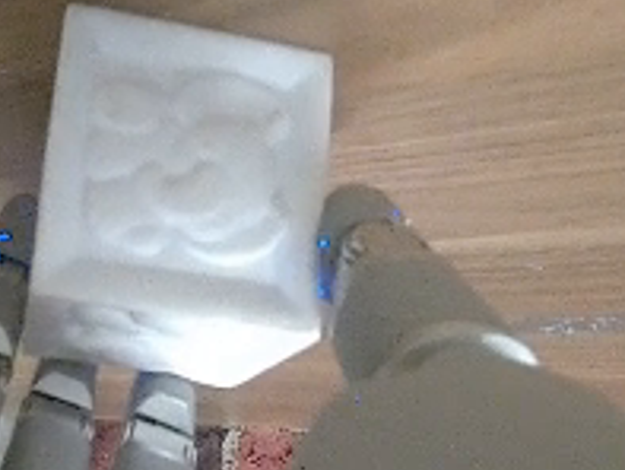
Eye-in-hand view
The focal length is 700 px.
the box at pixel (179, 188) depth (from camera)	118 mm
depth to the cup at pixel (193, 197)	Not in view
